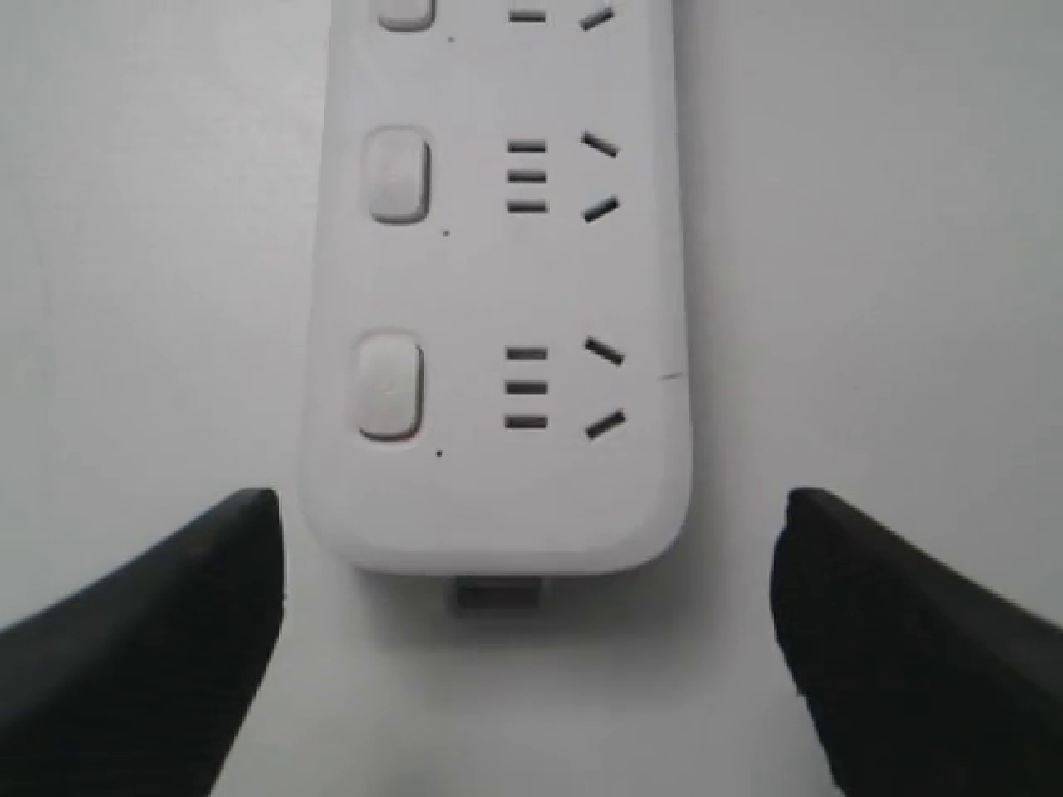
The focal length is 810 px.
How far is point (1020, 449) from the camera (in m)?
0.180
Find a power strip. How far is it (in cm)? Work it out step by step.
Pixel: (495, 424)
Edge pixels: (316, 287), (681, 287)
Span in pixels = 681 - 316 = 365 px
Physical span ~ 7.0 cm
Distance = focal length * physical span / span in pixels = 810 * 7.0 / 365 = 15.5 cm
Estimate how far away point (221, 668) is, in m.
0.097
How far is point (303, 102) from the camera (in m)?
0.199
